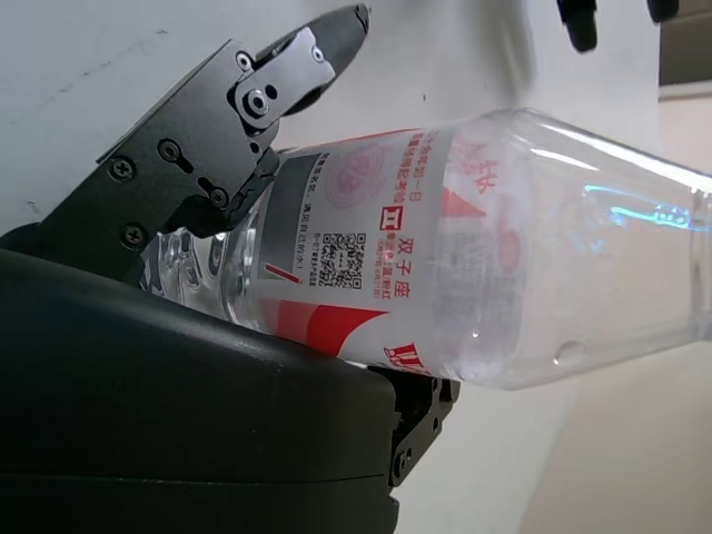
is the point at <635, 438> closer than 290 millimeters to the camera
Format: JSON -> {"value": false}
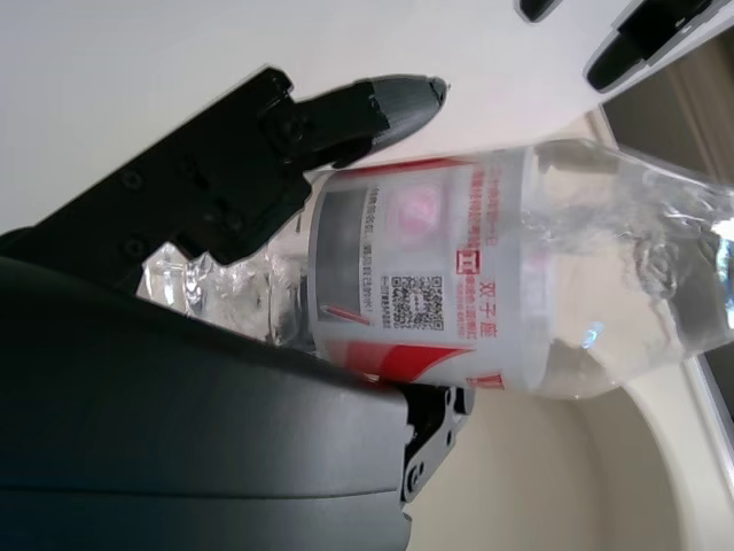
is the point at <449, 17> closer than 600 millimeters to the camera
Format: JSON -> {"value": true}
